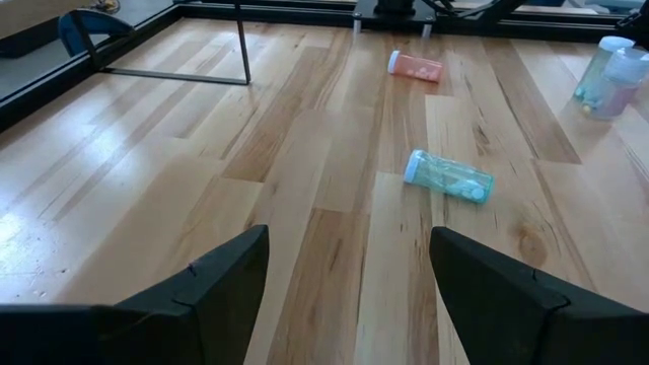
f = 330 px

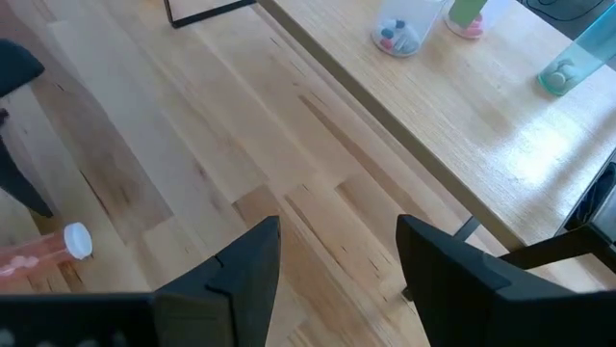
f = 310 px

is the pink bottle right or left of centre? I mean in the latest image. left
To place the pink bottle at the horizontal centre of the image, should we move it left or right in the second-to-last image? left
